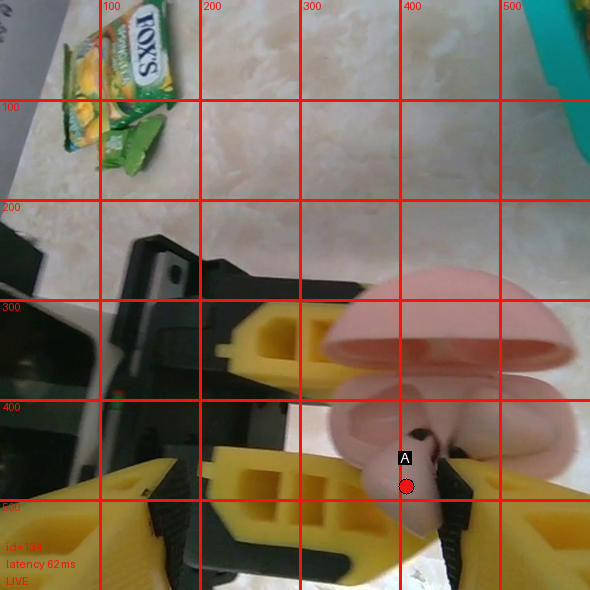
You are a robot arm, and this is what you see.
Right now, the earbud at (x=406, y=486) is 1.8 cm from the gripper tips.
